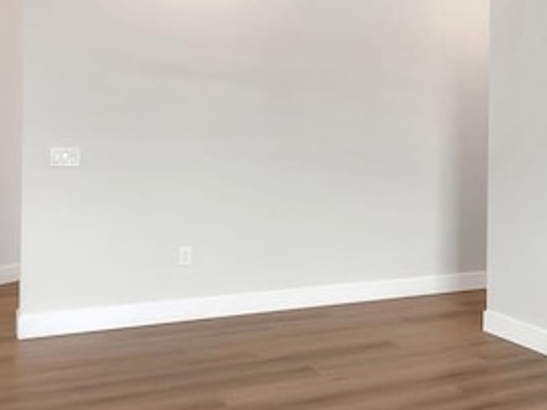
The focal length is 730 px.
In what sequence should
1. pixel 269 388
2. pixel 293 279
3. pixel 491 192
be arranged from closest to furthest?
1. pixel 269 388
2. pixel 491 192
3. pixel 293 279

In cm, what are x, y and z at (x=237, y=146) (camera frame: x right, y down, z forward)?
(-25, -44, 551)

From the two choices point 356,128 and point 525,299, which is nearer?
point 525,299

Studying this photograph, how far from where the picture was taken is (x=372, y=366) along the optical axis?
169 inches

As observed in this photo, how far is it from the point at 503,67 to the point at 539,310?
158cm

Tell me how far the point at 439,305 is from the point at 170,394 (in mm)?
2493

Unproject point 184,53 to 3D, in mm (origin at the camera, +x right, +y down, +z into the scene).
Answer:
(-606, -1078, 5338)

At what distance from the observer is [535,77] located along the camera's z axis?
4.31m

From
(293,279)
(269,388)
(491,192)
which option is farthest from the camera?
(293,279)

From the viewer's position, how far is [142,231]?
5.33m

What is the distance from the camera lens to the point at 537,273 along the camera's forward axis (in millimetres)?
4353

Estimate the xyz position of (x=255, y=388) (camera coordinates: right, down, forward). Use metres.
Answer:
(-0.07, 0.95, 4.02)

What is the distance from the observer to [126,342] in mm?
4981

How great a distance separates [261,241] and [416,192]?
1.39 metres

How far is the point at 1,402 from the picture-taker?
157 inches

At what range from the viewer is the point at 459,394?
374 cm

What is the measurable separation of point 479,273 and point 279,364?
2.63 m

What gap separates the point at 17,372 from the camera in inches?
176

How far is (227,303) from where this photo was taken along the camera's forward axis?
5.57m

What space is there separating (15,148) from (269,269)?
275cm

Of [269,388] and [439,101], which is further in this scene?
[439,101]

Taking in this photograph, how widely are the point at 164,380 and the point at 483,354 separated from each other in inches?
72.1

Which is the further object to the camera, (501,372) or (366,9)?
(366,9)
